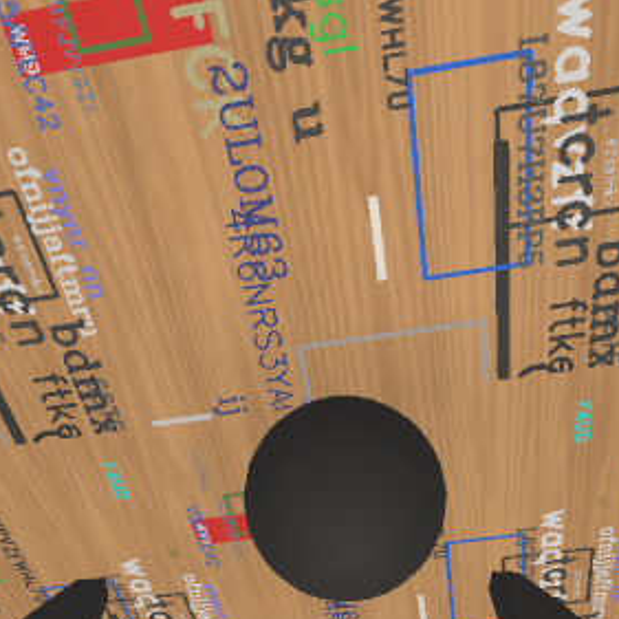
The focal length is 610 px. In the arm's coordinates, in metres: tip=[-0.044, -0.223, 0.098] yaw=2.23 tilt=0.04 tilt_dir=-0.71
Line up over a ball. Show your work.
Ball: pixel (344, 498)
Spot straight below the gripper: (306, 461)
Gap right in the image ≈ 0.010 m
Gap up in the image ≈ -0.005 m
Image right, in the arm's axes = (cos(yaw), sin(yaw)) = (cos(2.23), sin(2.23)) = (-0.612, 0.790)
Image up, in the arm's axes = (-sin(yaw), cos(yaw)) = (-0.790, -0.612)
Move = gap right · image right + gap up · image up = 0.010 · (-0.612, 0.790) + (-0.005) · (-0.790, -0.612) = (-0.002, 0.011) m
New position = tip + move = (-0.044, -0.223) + (-0.002, 0.011) = (-0.046, -0.212) m
Distance to move = √((-0.002)² + 0.011²) = 0.011 m
Lined up before moving (within 0.02 m)? 0.011 < 0.02, so yes
